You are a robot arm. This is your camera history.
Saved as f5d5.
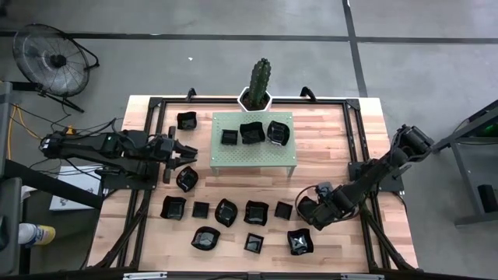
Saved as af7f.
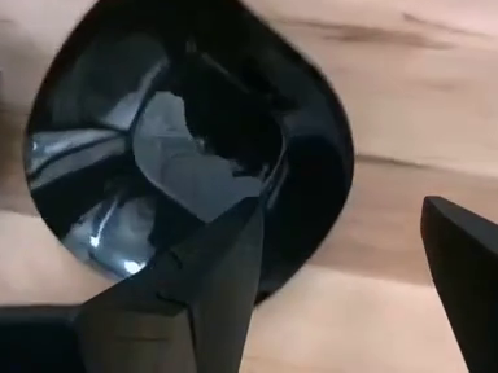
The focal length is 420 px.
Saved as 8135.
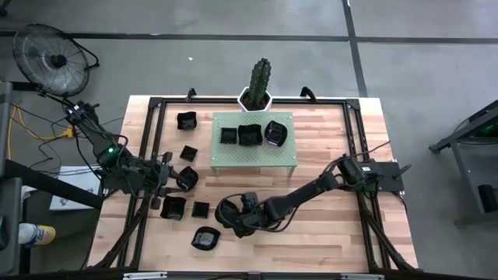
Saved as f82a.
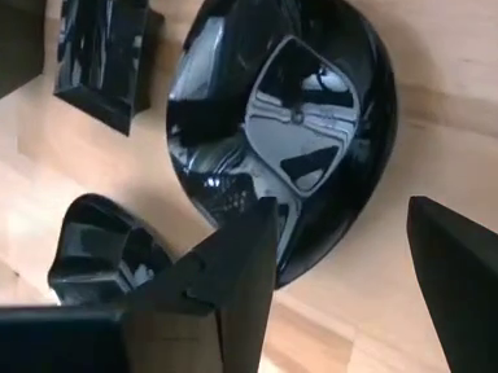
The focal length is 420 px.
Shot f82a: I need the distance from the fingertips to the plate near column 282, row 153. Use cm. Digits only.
2.6
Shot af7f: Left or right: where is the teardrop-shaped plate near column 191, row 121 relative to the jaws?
left
